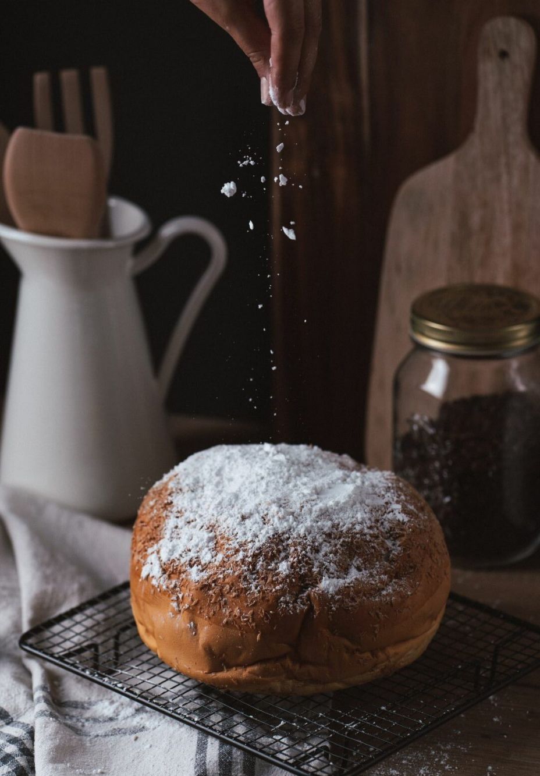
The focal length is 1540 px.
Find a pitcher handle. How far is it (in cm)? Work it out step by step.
Location: (197, 291)
Edge pixels: (163, 399), (192, 216)
Apparent size = √((192 - 163)² + (399 - 216)²) = 185 px
Physical size ≈ 15.1 cm
Distance = focal length × physical size / apparent size = 1540 × 15.1 / 185 = 125.7 cm
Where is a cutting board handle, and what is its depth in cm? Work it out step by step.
Location: (504, 80)
Edge pixels: (498, 145), (509, 16)
Apparent size = √((509 - 498)² + (145 - 16)²) = 129 px
Physical size ≈ 10.2 cm
Distance = focal length × physical size / apparent size = 1540 × 10.2 / 129 = 121.8 cm
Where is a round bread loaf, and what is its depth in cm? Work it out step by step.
Location: (286, 570)
Edge pixels: (132, 560), (449, 581)
Apparent size = √((449 - 132)² + (581 - 560)²) = 318 px
Physical size ≈ 19.9 cm
Distance = focal length × physical size / apparent size = 1540 × 19.9 / 318 = 96.4 cm
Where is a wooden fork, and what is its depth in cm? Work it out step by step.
Location: (77, 107)
Edge pixels: (35, 73), (112, 135)
Apparent size = √((112 - 35)² + (135 - 73)²) = 99 px
Physical size ≈ 7.7 cm
Distance = focal length × physical size / apparent size = 1540 × 7.7 / 99 = 119.8 cm
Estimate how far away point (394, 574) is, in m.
0.970
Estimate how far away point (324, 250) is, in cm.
131.2
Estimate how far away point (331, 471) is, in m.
1.024
